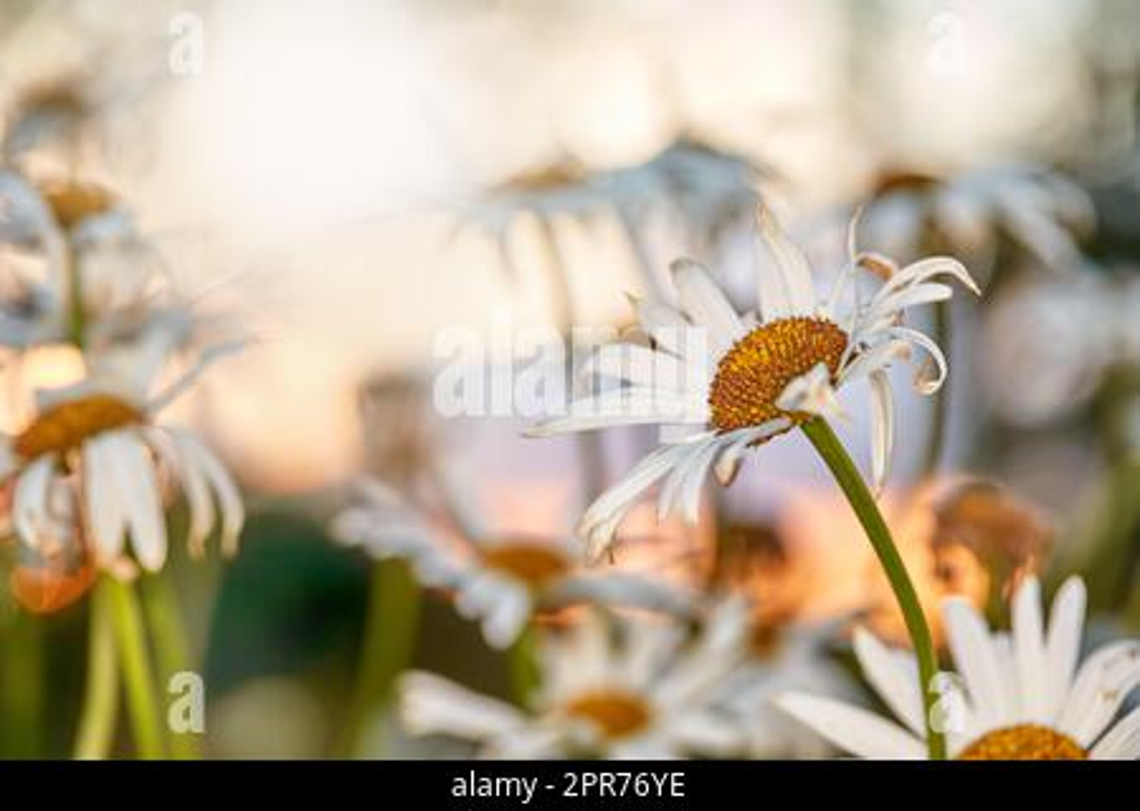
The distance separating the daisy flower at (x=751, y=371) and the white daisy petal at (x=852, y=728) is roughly 4.8 cm.
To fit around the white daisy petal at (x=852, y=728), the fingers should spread 0.5 cm.
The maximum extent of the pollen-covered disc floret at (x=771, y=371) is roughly 1.8 cm.
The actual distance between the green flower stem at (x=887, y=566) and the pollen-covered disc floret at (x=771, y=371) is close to 3.0 cm.
